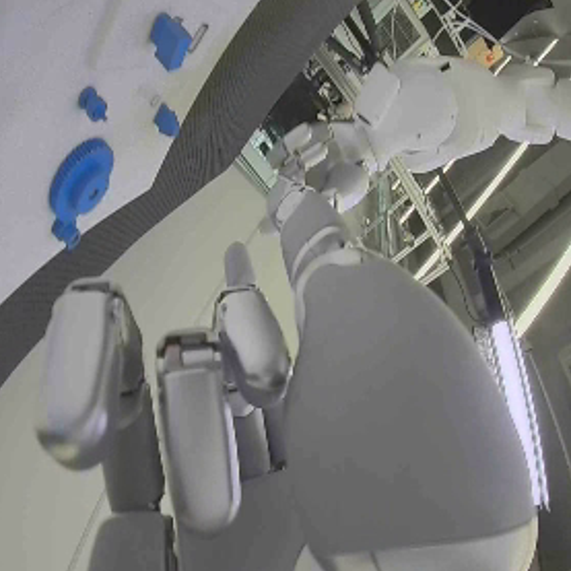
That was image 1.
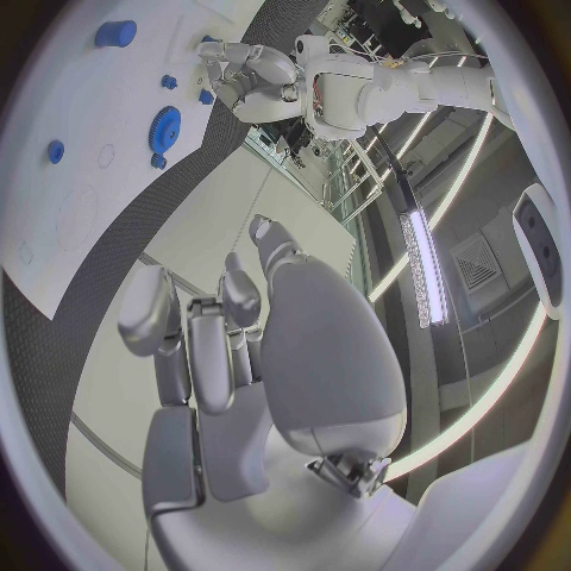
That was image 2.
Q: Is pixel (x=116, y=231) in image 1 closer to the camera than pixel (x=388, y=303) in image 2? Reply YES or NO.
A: YES
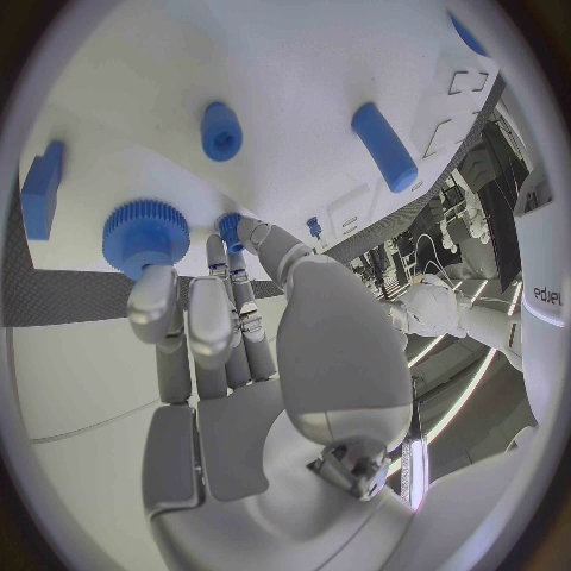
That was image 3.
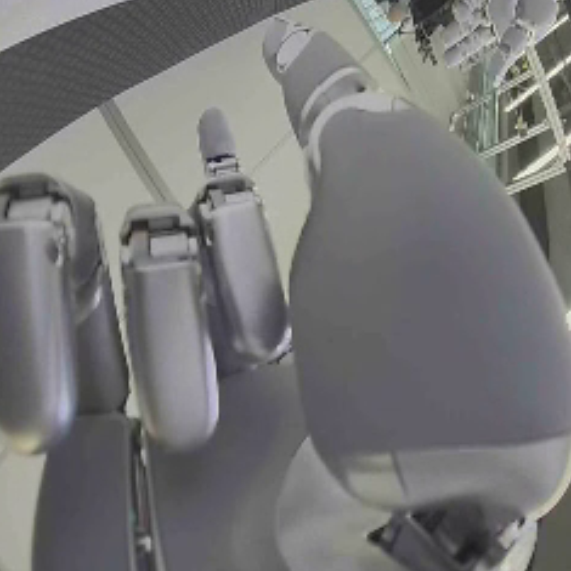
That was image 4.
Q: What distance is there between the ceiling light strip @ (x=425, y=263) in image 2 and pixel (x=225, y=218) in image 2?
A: 1241 millimetres
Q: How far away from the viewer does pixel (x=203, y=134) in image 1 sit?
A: 419 millimetres
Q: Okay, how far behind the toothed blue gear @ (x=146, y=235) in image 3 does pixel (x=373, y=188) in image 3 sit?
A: 85 millimetres
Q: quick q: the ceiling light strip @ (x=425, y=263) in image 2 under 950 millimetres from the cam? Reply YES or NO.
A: YES
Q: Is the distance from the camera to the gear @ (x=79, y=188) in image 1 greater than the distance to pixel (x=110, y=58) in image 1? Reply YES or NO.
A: YES
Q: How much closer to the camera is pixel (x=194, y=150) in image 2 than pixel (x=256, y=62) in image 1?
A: 70 millimetres
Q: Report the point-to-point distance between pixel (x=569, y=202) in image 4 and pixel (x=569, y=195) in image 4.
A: 66 millimetres
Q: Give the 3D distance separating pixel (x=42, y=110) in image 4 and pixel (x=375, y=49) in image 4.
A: 1350 millimetres
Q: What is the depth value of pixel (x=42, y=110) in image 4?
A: 209 millimetres
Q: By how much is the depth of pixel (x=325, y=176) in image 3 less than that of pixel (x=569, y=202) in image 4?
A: 2183 millimetres
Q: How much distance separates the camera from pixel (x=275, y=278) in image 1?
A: 1351 millimetres
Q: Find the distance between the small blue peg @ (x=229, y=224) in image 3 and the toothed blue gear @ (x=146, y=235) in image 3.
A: 63 millimetres
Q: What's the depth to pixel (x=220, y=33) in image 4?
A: 376 millimetres
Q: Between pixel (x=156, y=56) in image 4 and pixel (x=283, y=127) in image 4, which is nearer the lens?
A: Pixel (x=156, y=56) in image 4
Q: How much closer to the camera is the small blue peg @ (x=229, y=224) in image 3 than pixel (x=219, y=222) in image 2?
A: 1011 millimetres
